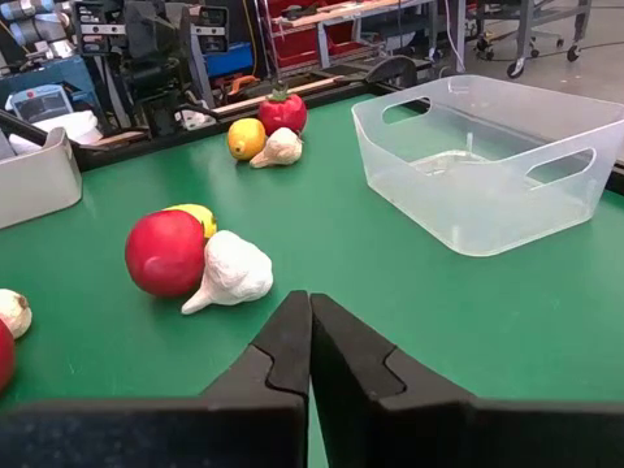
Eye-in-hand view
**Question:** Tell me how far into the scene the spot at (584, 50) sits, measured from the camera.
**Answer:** 395.8 cm

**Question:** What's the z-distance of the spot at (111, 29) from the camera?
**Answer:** 46.7 cm

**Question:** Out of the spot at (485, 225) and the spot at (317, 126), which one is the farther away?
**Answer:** the spot at (317, 126)

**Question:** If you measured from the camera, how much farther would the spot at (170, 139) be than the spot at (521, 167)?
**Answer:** 40.0 cm

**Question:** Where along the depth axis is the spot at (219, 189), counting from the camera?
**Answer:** 50.8 cm

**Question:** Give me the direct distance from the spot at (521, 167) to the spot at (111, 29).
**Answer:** 45.2 cm

